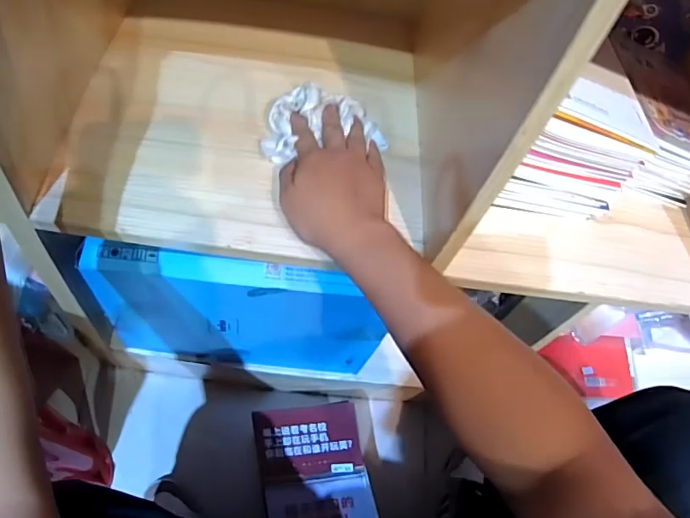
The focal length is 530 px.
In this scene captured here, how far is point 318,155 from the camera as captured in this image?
475mm

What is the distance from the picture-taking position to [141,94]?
533 millimetres

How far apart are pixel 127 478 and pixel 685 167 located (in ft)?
3.018

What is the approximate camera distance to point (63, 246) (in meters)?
0.541

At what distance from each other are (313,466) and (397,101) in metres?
0.487

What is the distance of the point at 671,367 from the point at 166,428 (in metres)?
0.961

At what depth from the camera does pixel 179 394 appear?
832 millimetres

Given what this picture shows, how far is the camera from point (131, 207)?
18.13 inches

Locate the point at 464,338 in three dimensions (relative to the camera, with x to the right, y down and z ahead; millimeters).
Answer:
(84, 56, 362)

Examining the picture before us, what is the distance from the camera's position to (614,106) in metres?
0.437

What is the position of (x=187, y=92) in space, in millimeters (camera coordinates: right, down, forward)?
(-173, -183, 542)

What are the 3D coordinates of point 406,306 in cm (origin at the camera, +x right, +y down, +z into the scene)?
(4.5, 3.4, 38.4)

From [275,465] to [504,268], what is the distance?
40.2cm

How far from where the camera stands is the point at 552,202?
53.0cm

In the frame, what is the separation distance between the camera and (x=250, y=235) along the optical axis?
0.471 m

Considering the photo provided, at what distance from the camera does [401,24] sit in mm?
686
